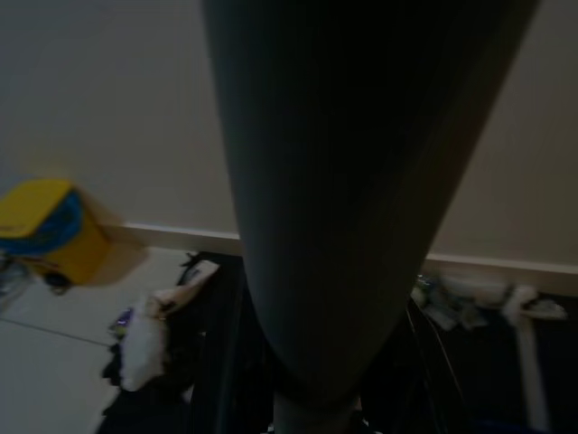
Operator: Need depth of the spot at pixel (x=279, y=399) from the camera.
a. 13 cm b. 36 cm c. 21 cm d. 7 cm
Robot: d. 7 cm
Operator: How far into the scene is the spot at pixel (x=377, y=140), counting from the camera?
a. 10 cm b. 4 cm c. 46 cm d. 21 cm
Robot: b. 4 cm
Operator: Depth of the spot at pixel (x=433, y=370) from the viewer?
a. 4 cm b. 11 cm c. 7 cm
Robot: c. 7 cm
Operator: The spot at pixel (x=348, y=173) nearer to the lens than the spot at pixel (x=147, y=361)?
a. No b. Yes
Robot: b. Yes
Operator: Tell me the distance between the camera and the spot at pixel (x=135, y=321).
a. 40 cm b. 73 cm
Robot: b. 73 cm
